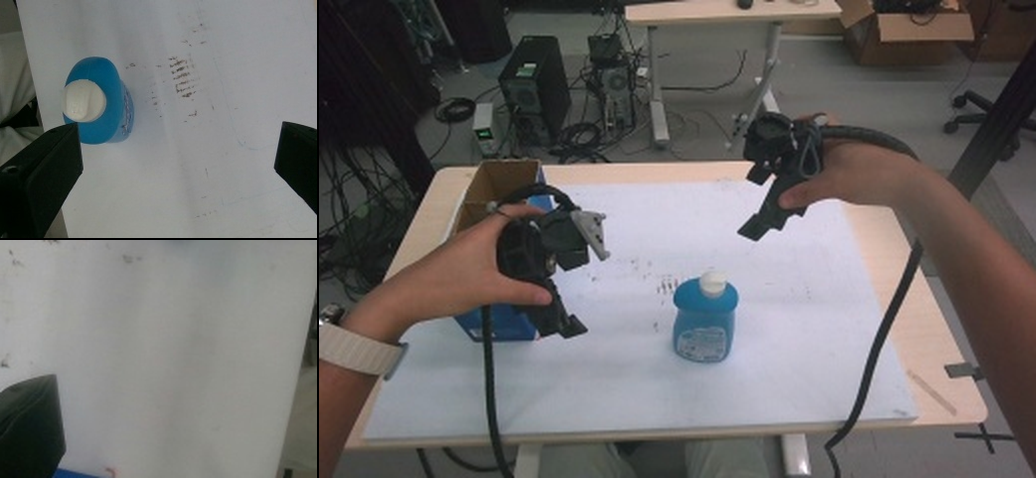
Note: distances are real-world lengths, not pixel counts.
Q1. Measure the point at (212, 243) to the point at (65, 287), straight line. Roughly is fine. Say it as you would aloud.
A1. thirteen centimetres

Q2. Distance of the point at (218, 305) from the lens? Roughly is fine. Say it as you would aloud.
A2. thirty centimetres

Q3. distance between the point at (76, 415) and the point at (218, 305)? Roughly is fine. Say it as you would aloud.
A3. sixteen centimetres

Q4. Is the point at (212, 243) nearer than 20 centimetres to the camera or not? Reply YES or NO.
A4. NO

